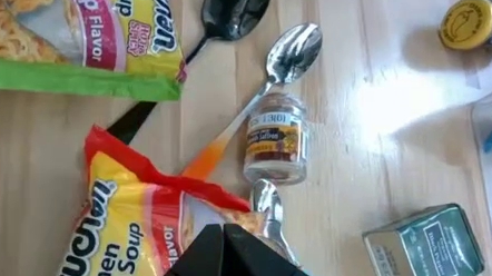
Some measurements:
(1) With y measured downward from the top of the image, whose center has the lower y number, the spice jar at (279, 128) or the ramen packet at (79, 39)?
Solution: the ramen packet
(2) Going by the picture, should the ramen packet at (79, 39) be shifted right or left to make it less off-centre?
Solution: right
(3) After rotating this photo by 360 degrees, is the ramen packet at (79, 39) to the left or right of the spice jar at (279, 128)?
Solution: left
